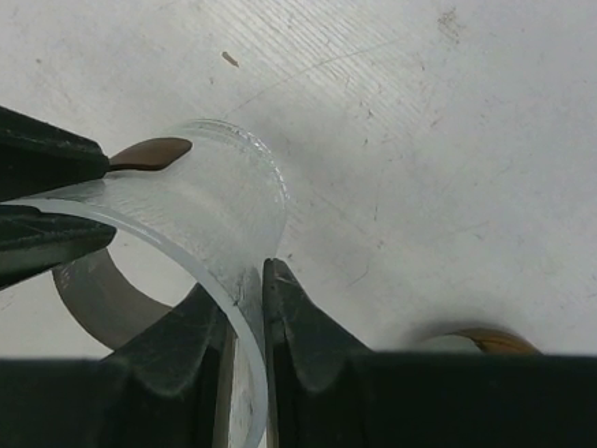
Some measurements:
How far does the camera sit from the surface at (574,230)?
13.1 inches
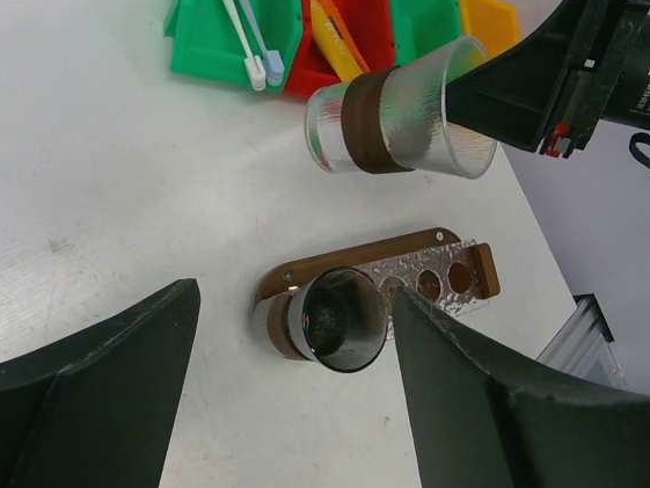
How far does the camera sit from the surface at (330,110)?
12.0 inches
